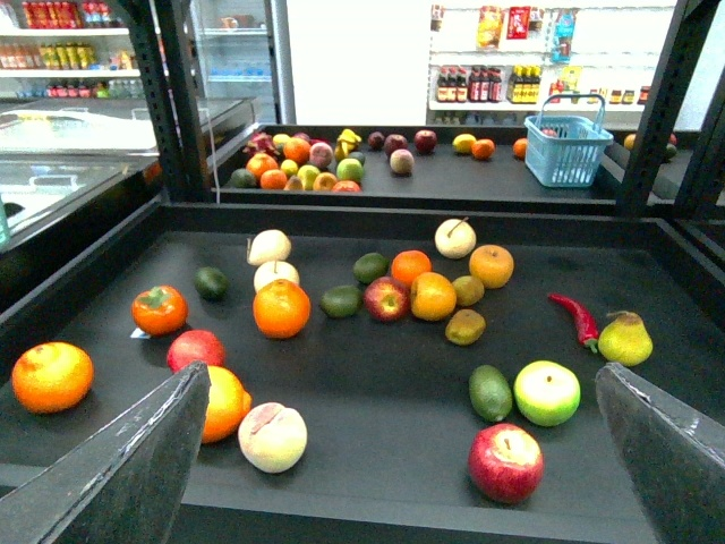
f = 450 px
Q1. Estimate the distance from the camera to the red apple seen at (505, 462). In cm, please. A rough figure will do. Digits only.
A1. 47

Q2. i need the depth for the red chili seen at (583, 322)
In cm, please. A rough figure will do. Digits only.
A2. 76

Q3. How much further away from here is pixel (195, 124) than pixel (417, 355) (cm)? A rough figure will do. Digits only.
A3. 38

